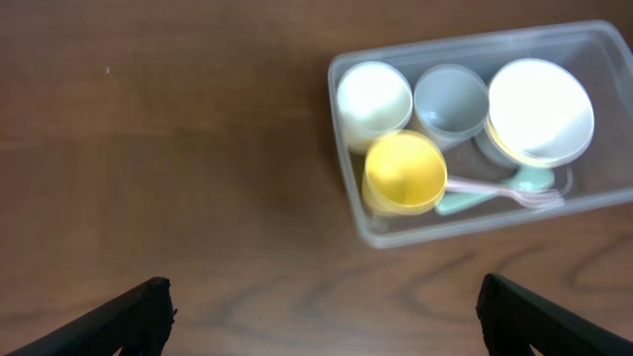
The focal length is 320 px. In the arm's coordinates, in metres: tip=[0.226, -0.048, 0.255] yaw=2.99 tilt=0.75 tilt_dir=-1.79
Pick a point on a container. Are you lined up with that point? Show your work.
Container: pixel (584, 45)
Spot straight below the gripper: (302, 280)
Gap right in the picture: about 0.303 m
Gap up in the picture: about 0.250 m
Picture right, in the arm's axes = (cos(yaw), sin(yaw)) = (cos(2.99), sin(2.99)) = (-0.989, 0.151)
Picture up, in the arm's axes = (-sin(yaw), cos(yaw)) = (-0.151, -0.989)
Move = gap right * picture right + gap up * picture up = 0.303 * (-0.989, 0.151) + 0.250 * (-0.151, -0.989) = (-0.337, -0.201) m
Goal = tip + move = (0.226, -0.048) + (-0.337, -0.201) = (-0.111, -0.249) m
Distance to move = sqrt((-0.337)^2 + (-0.201)^2) = 0.392 m
Lined up (within 0.02 m)? 0.392 >= 0.02, so no
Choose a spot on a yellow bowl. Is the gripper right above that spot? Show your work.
Yellow bowl: pixel (406, 177)
Spot straight below the gripper: (302, 280)
Gap right in the picture: about 0.104 m
Gap up in the picture: about 0.104 m
Picture right, in the arm's axes = (cos(yaw), sin(yaw)) = (cos(2.99), sin(2.99)) = (-0.989, 0.151)
Picture up, in the arm's axes = (-sin(yaw), cos(yaw)) = (-0.151, -0.989)
Move = gap right * picture right + gap up * picture up = 0.104 * (-0.989, 0.151) + 0.104 * (-0.151, -0.989) = (-0.119, -0.087) m
Goal = tip + move = (0.226, -0.048) + (-0.119, -0.087) = (0.107, -0.135) m
Distance to move = sqrt((-0.119)^2 + (-0.087)^2) = 0.147 m
Lined up (within 0.02 m)? 0.147 >= 0.02, so no
